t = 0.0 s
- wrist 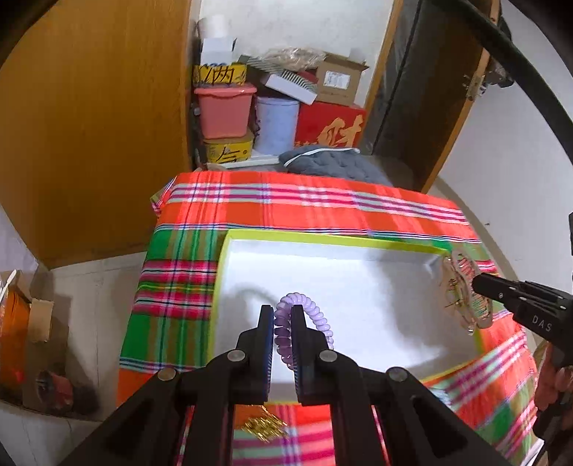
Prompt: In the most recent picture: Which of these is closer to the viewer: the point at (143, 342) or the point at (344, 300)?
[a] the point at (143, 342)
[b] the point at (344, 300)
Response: a

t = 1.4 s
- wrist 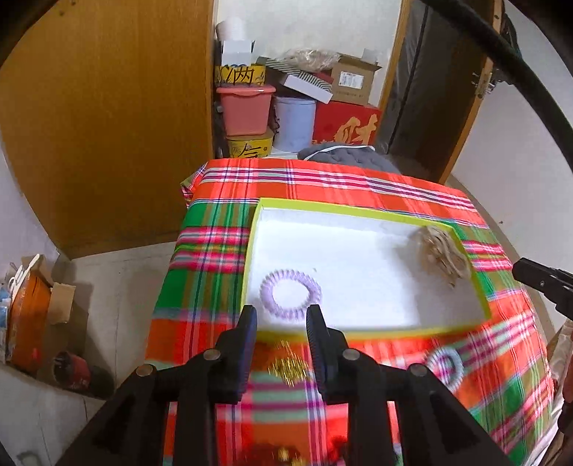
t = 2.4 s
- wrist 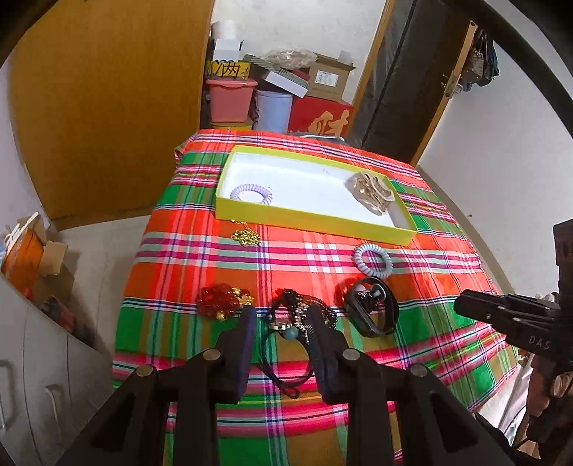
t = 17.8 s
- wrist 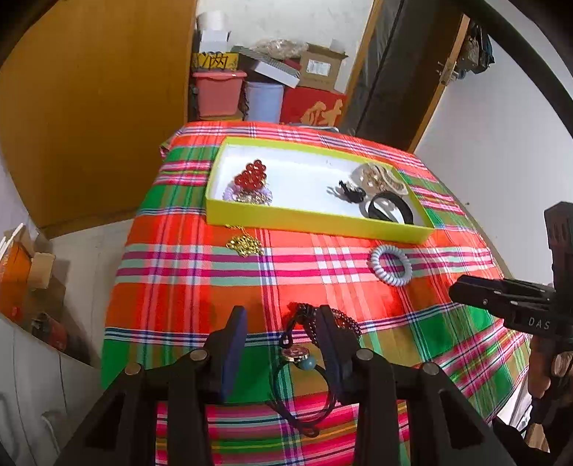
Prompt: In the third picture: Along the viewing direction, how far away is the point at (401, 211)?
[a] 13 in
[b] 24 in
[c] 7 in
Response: a

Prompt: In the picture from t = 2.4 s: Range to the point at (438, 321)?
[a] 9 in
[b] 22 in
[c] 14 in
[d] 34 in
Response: a

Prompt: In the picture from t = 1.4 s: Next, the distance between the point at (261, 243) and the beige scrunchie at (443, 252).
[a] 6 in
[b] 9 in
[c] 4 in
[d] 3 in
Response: b

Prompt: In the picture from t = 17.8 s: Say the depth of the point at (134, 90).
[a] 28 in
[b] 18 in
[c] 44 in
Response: b

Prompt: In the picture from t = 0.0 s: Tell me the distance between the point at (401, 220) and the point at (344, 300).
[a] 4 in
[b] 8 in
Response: b

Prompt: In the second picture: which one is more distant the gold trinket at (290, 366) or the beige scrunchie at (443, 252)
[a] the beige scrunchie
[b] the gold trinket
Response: a

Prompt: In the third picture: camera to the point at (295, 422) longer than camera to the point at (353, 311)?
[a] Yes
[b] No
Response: b

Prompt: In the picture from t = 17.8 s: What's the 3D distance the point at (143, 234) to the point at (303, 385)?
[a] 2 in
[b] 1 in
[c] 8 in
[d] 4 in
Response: c

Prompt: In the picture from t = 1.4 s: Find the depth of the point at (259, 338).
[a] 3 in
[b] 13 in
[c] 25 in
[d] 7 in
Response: d

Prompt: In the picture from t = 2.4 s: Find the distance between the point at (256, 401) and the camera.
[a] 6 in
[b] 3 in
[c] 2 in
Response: a

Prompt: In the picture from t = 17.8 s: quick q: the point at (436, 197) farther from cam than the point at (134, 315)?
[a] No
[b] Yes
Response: b

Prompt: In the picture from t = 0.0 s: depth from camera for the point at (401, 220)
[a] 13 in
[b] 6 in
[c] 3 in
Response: a

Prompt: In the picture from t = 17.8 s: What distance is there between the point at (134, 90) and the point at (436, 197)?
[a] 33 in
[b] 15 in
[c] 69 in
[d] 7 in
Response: a

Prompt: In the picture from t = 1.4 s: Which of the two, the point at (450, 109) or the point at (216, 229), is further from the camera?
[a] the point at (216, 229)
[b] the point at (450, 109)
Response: b

